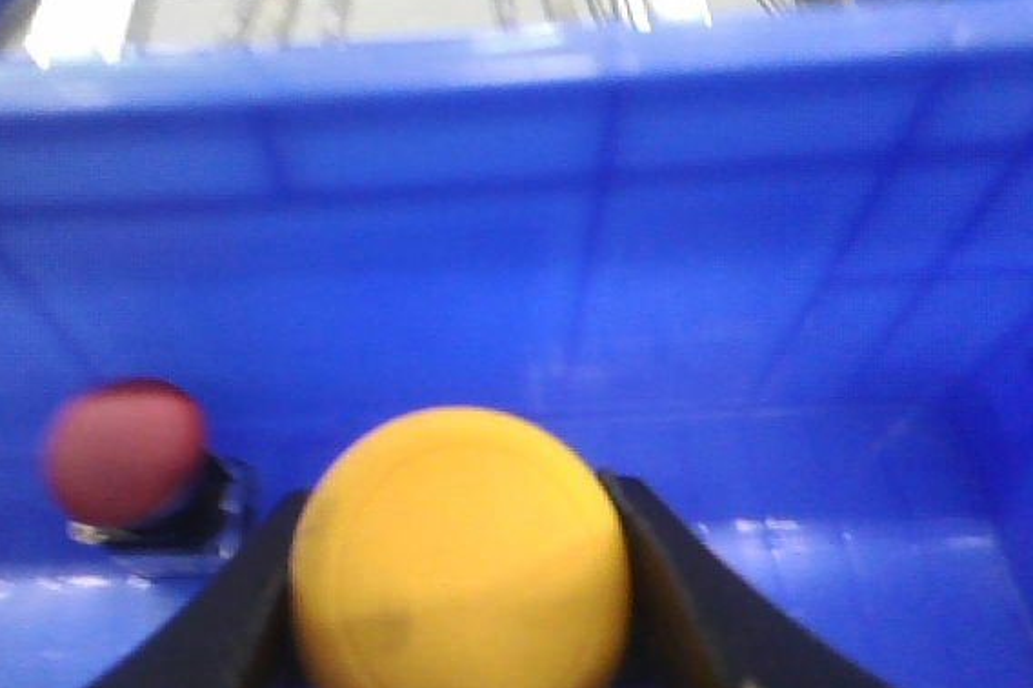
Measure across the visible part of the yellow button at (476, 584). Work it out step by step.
Real size ≈ 3.5 cm
Edges: (291, 584), (628, 584)
Size in the image = 628 - 291 = 337 px
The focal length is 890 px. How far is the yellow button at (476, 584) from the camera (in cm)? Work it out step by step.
Depth = focal length × real size / size in the image = 890 × 3.5 / 337 = 9.2 cm
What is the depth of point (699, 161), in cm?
17.6
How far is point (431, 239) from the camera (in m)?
0.191
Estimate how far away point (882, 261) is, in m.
0.210
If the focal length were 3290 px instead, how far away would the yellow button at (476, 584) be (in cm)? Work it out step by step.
Depth = focal length × real size / size in the image = 3290 × 3.5 / 337 = 34.2 cm
